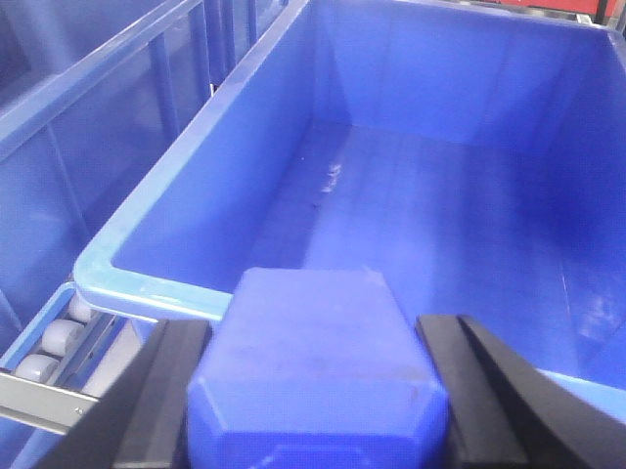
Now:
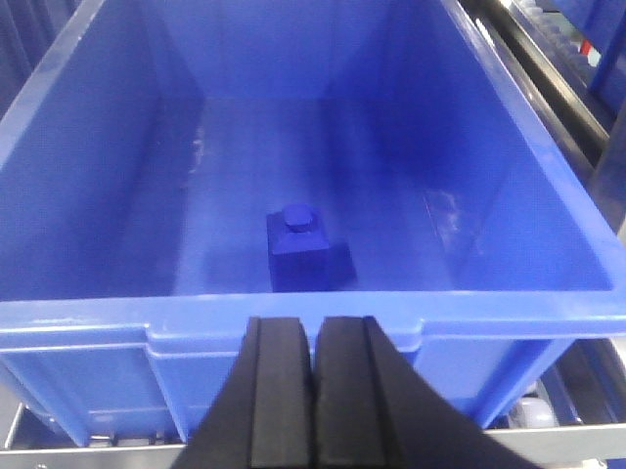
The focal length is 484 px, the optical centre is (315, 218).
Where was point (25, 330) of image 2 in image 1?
[183, 313]
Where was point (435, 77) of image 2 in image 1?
[603, 147]
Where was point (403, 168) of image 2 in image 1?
[543, 233]
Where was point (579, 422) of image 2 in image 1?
out of view
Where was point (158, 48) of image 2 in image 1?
[322, 72]
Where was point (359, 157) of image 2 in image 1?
[497, 212]
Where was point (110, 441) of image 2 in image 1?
hidden
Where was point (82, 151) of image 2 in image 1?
[244, 157]
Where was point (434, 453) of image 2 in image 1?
on the gripper
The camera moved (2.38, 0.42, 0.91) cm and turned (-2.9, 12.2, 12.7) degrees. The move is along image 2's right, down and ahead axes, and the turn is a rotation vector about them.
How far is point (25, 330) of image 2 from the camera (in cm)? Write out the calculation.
In image 1: (183, 313)
Lens distortion: small
Corrected for the turn = (183, 313) rotated by (2.9, -12.2, -12.7) degrees = (91, 335)
Parallax in x = 91 - 25 = 66 px
Pixels from centre = 91 - 315 = -224 px
Depth = (focal length * move right - pixels from centre * move ahead) / parallax = (484 * 2.38 - (-224) * 0.91) / 66 = (1151.92 - (-203.84)) / 66 = 1355.76 / 66 = 20.5 cm
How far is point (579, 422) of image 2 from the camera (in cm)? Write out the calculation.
In image 1: out of view, so can't triangulate
Depth by eye ~ 33.8 cm
